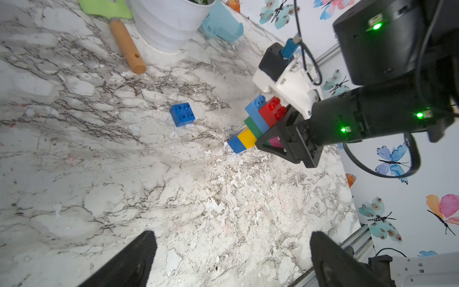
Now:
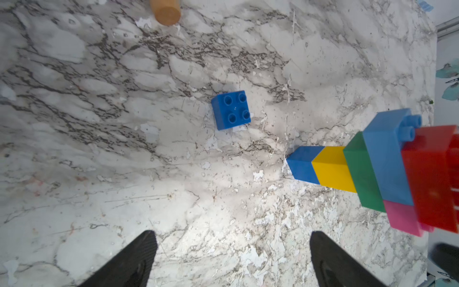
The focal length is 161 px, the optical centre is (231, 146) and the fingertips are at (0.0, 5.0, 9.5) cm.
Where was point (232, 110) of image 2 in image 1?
[182, 112]
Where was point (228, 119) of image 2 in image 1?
[181, 117]
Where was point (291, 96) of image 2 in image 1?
[220, 106]
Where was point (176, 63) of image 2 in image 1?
[145, 92]
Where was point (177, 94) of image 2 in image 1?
[149, 108]
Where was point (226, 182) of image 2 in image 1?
[187, 157]
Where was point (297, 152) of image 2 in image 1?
[232, 137]
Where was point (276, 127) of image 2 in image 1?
[214, 124]
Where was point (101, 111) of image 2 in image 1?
[105, 119]
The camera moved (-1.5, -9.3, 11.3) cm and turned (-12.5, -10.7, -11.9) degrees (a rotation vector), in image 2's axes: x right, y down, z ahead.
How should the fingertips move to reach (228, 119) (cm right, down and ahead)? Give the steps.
In image 1: (181, 117)
Lens distortion: small
Without the rotation = (181, 117) rotated by (12.5, 10.7, 11.9) degrees = (221, 73)
Shift in y = 73 - 119 = -46 px
Pixels from centre = 73 - 146 = -73 px
Depth = (focal length · move down - pixels from centre · move ahead) / shift = (161 · (-9.3) - (-73) · 11.3) / (-46) = (-1497.3 - (-824.9)) / (-46) = -672.4 / (-46) = 14.6 cm
Right of the camera ≈ -0.2 cm
Down from the camera ≈ -2.3 cm
Offset = (right, down, depth) - fingertips = (-0.2, -2.3, 14.6) - (0.0, 5.0, 9.5) = (-0.2, -7.3, 5.1) cm
Between the fingers? no
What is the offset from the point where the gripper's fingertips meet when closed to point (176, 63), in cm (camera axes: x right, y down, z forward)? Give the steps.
In image 1: (145, 92)
Lens distortion: small, but non-square pixels can throw off triangulation
Depth by eye ≈ 15.6 cm
Right of the camera ≈ -5.4 cm
Down from the camera ≈ -7.5 cm
Offset = (right, down, depth) - fingertips = (-5.4, -7.5, 15.6) - (0.0, 5.0, 9.5) = (-5.4, -12.5, 6.1) cm
Between the fingers? no
